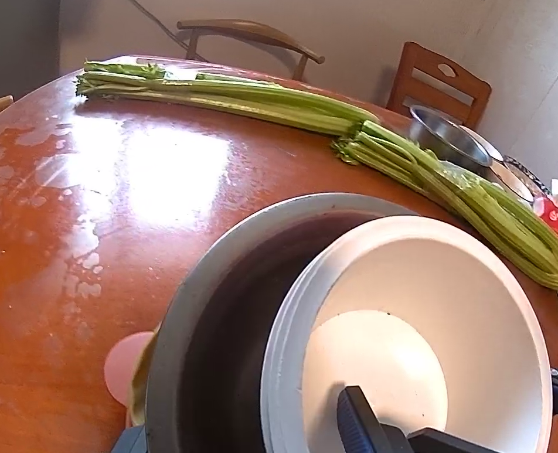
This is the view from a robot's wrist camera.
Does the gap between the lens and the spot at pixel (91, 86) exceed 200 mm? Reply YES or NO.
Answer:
YES
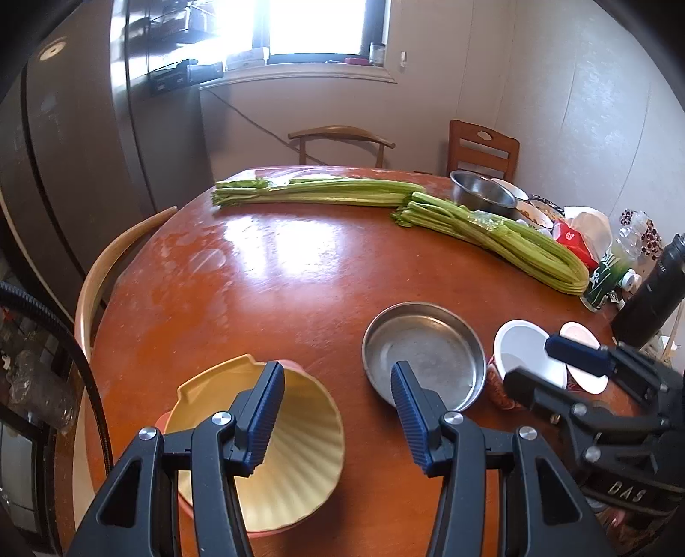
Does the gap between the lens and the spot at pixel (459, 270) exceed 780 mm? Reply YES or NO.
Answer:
NO
